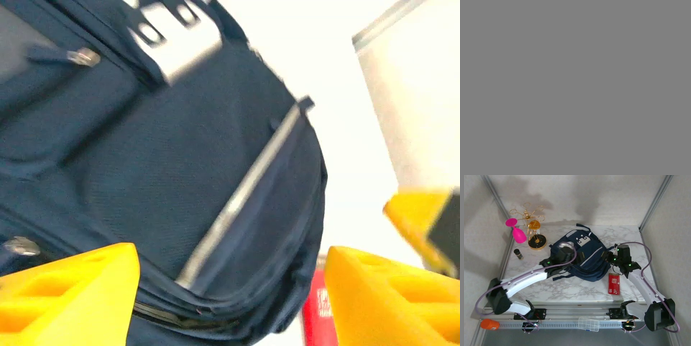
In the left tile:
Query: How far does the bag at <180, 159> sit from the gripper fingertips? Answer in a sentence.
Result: From the fingertips, the distance to the bag at <180, 159> comes to 13 centimetres.
